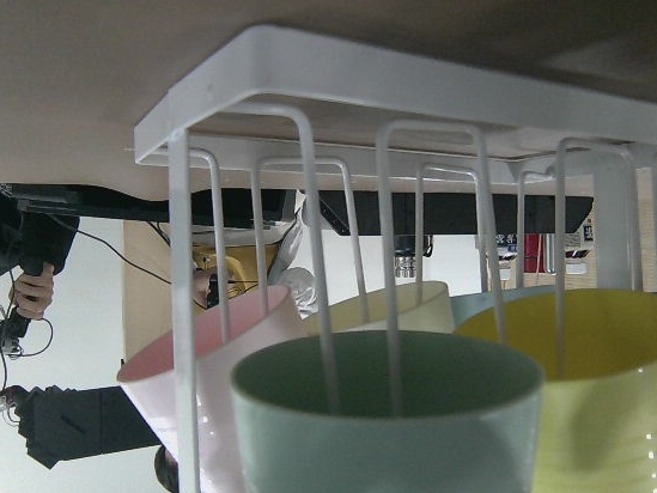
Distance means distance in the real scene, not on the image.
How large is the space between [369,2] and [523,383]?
96 mm

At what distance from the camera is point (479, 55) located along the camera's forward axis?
0.462 feet

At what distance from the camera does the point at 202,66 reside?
145mm

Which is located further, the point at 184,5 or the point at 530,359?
the point at 530,359

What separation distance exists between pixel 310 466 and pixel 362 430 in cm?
1.4

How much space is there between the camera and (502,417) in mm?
107

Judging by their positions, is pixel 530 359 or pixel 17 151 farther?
pixel 17 151

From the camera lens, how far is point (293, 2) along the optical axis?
10.9 centimetres

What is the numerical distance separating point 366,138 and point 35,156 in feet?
0.594

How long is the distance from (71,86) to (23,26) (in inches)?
1.95

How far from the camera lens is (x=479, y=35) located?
126 millimetres

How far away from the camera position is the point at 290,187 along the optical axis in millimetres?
516

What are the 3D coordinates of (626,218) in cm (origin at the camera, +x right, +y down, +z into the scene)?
(14.9, -1.4, 27.3)

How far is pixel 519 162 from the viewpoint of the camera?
1.111ft

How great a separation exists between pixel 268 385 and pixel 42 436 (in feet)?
3.388

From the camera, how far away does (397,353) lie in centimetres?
16.1

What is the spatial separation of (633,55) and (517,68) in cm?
2.9

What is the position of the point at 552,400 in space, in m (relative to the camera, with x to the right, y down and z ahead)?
(0.061, 0.042, 0.149)

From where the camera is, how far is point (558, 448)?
15.4cm

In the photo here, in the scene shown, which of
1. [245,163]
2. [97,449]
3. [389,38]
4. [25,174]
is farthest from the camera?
[97,449]

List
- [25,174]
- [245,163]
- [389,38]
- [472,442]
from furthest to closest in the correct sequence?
[25,174] > [245,163] > [389,38] > [472,442]

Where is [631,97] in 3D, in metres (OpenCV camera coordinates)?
(0.103, -0.051, 0.186)
